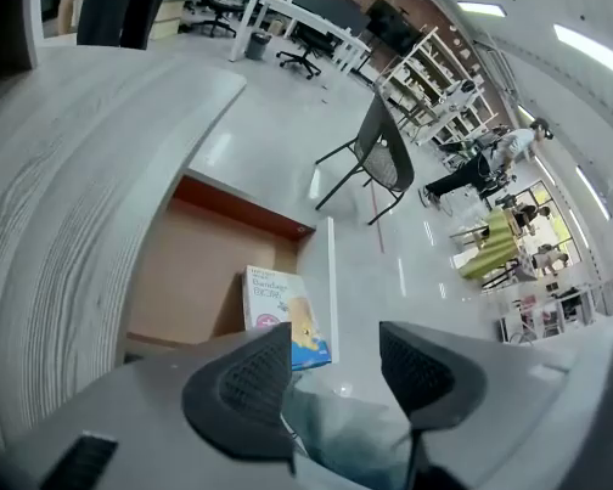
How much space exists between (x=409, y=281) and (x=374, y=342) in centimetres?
59.8

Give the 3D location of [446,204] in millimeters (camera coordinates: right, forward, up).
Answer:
(2208, 2372, 624)

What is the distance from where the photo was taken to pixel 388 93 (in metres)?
3.051

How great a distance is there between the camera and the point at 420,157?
2595 millimetres

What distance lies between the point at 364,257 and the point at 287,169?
76.9 centimetres

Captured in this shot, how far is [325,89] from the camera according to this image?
6.430 feet

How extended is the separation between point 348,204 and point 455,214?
240.0 cm

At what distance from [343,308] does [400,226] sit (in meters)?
0.978

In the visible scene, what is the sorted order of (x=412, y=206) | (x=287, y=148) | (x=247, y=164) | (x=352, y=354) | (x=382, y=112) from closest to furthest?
(x=382, y=112), (x=352, y=354), (x=247, y=164), (x=287, y=148), (x=412, y=206)

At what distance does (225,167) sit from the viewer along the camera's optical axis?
96.9 cm

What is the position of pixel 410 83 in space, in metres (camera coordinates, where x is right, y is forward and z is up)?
(2.160, 2.772, 3.550)

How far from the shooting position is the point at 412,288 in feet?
4.180

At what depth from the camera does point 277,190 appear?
1.070 meters

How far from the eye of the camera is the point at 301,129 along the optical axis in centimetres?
138.5

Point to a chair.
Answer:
(374, 155)

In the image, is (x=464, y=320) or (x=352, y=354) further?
(x=464, y=320)

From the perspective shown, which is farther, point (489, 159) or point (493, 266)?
point (493, 266)

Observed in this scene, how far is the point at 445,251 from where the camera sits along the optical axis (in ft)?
5.815
